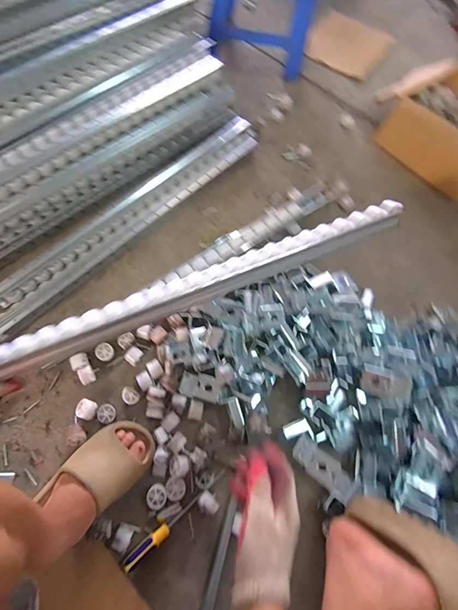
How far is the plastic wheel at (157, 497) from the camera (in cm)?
59.2
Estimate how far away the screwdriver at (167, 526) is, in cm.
57.7
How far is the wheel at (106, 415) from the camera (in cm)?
64.6
